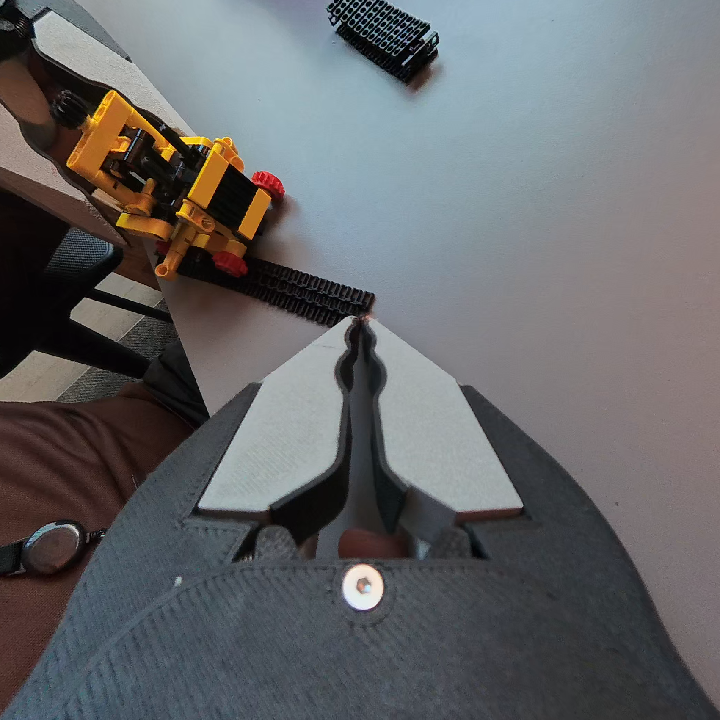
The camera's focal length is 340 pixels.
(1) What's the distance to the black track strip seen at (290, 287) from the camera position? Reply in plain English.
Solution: The estimated depth of the black track strip seen at (290, 287) from the camera is 17.6 cm.
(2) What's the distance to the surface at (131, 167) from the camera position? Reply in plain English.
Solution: The estimated depth of the surface at (131, 167) from the camera is 14.6 cm.
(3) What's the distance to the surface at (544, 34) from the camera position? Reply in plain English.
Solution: The estimated depth of the surface at (544, 34) from the camera is 15.0 cm.
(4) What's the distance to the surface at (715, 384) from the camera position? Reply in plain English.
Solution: The estimated depth of the surface at (715, 384) from the camera is 10.6 cm.
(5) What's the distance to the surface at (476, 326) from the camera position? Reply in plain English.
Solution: The estimated depth of the surface at (476, 326) from the camera is 13.8 cm.
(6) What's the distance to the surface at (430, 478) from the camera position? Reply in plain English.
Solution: The estimated depth of the surface at (430, 478) from the camera is 7.1 cm.
